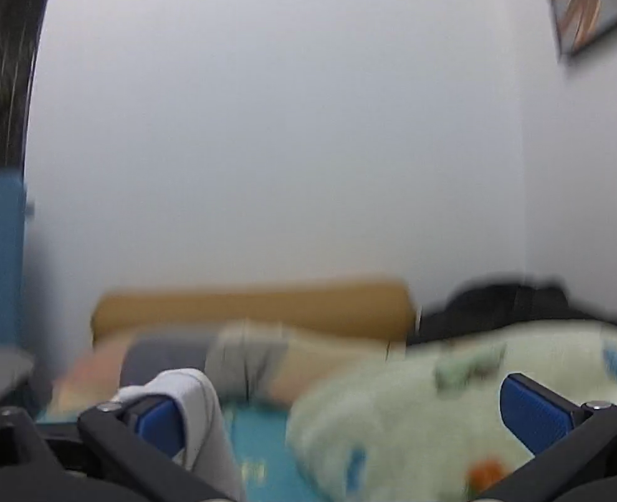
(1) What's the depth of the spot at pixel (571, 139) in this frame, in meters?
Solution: 0.97 metres
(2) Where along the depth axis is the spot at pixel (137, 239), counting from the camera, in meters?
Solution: 1.26 metres
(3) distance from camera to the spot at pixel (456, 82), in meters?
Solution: 1.25 metres
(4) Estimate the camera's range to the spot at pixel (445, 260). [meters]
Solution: 1.25 metres
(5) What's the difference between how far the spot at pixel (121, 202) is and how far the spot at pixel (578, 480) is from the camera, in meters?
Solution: 1.20 metres
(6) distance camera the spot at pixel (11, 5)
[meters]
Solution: 1.37 metres
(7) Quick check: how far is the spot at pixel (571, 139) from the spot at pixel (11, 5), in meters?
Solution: 1.99 metres
